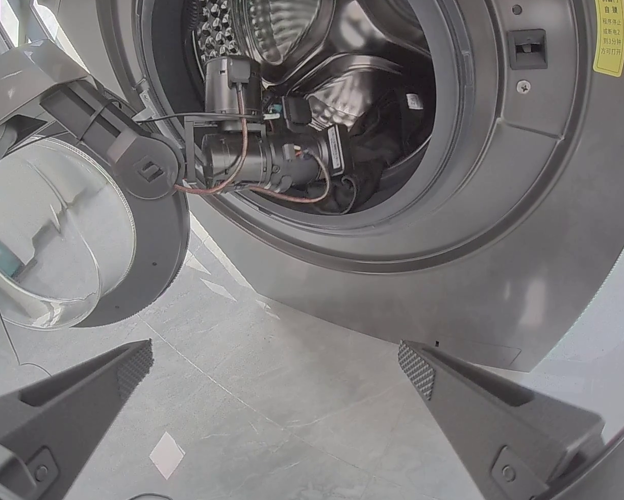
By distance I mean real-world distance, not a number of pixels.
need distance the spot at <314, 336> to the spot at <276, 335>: roughly 8.0 cm
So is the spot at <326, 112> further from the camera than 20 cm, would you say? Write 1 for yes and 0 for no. 1
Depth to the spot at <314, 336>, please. roughly 52.6 cm
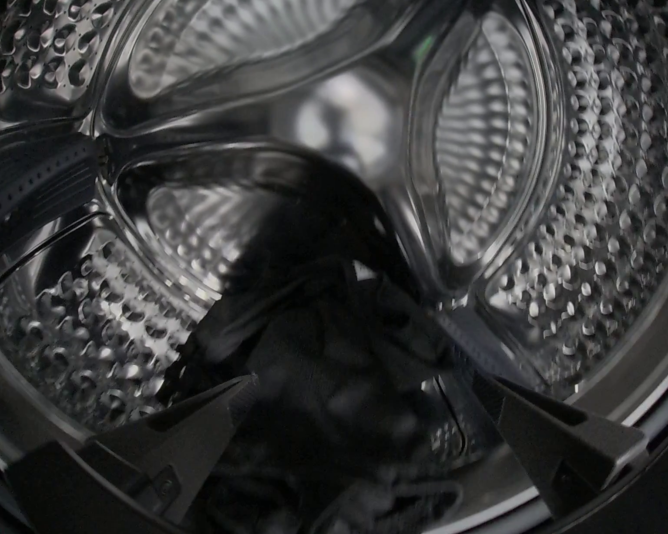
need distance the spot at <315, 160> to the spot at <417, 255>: roughly 14.1 cm
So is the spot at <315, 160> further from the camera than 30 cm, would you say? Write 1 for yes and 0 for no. 0
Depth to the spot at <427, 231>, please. roughly 21.5 cm
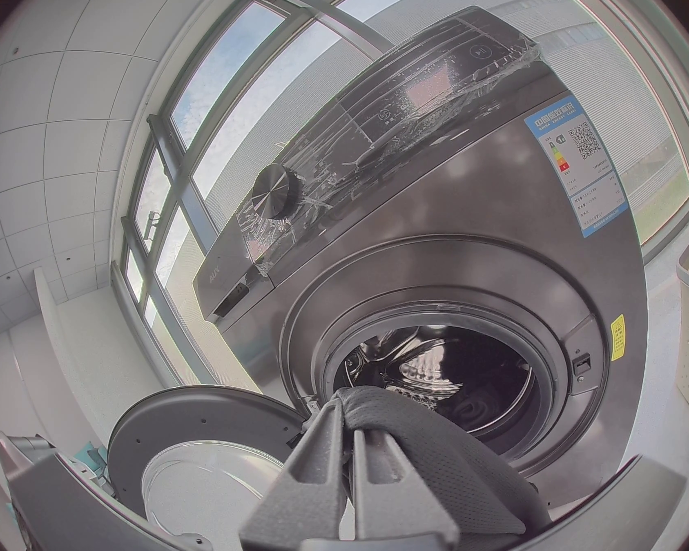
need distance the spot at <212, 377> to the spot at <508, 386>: roughly 272.2 cm
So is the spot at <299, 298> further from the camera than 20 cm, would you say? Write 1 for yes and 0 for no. 1
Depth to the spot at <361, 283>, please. roughly 22.1 cm
